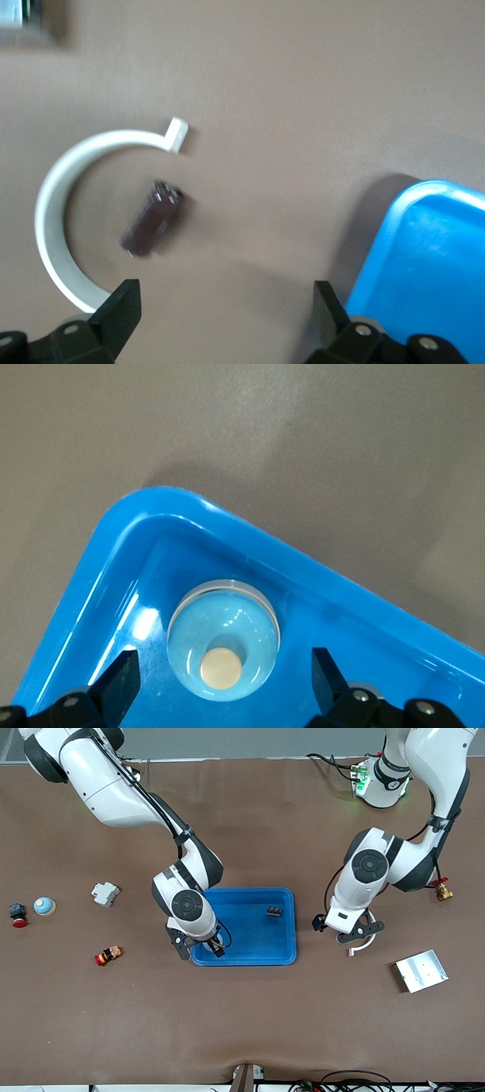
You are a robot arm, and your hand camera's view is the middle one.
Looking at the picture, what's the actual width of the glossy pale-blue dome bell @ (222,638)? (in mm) 58 mm
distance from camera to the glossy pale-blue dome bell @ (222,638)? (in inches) 5.6 in
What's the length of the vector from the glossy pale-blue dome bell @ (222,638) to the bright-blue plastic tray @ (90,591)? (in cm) 6.6 cm
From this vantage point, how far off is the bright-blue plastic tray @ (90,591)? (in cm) 13.7 cm
